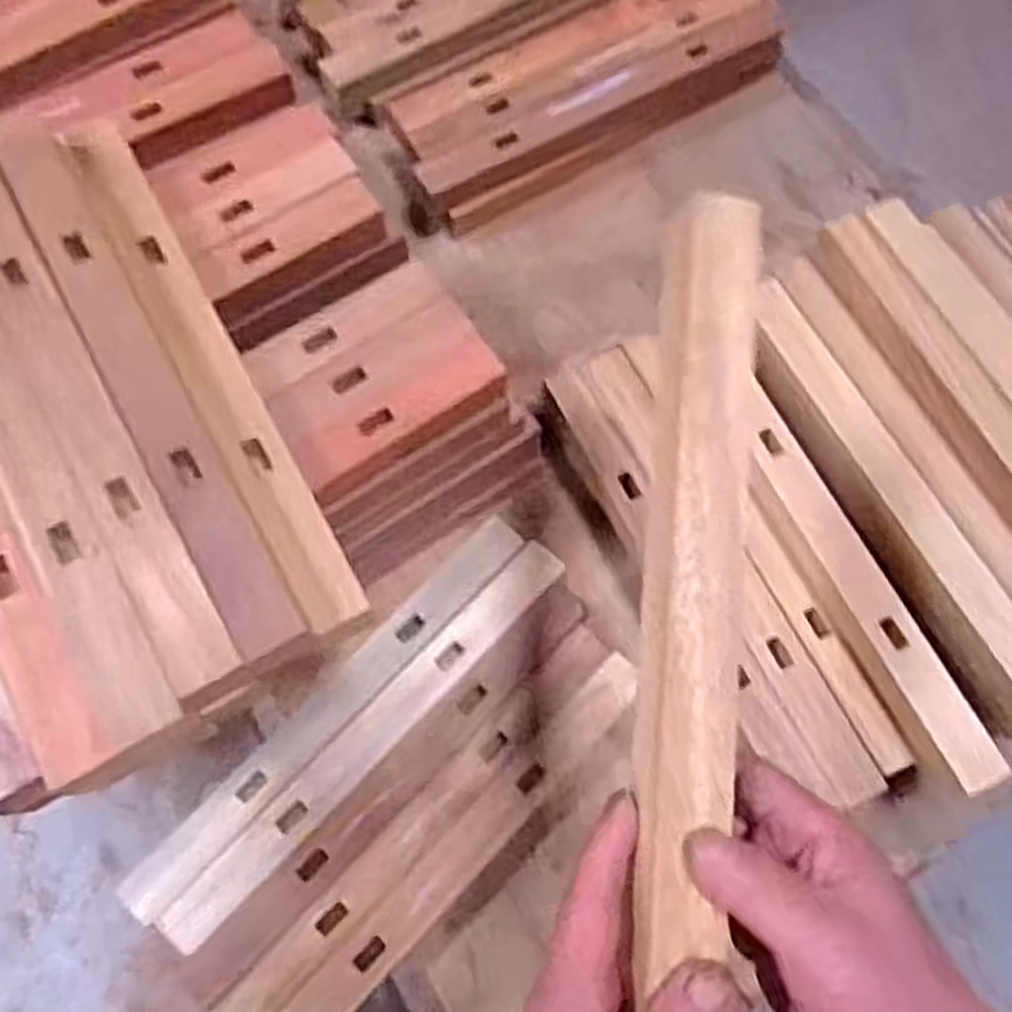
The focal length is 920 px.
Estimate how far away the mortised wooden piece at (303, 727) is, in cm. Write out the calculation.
Edge pixels: (131, 909), (511, 529)
True size ≈ 34.6 cm
Apparent size = √((511 - 131)² + (909 - 529)²) = 537 px
Depth = focal length · true size / apparent size = 920 · 34.6 / 537 = 59.3 cm
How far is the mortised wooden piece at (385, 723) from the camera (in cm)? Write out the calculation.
Edge pixels: (563, 566), (184, 956)
True size ≈ 34.4 cm
Apparent size = √((563 - 184)² + (956 - 566)²) = 544 px
Depth = focal length · true size / apparent size = 920 · 34.4 / 544 = 58.2 cm
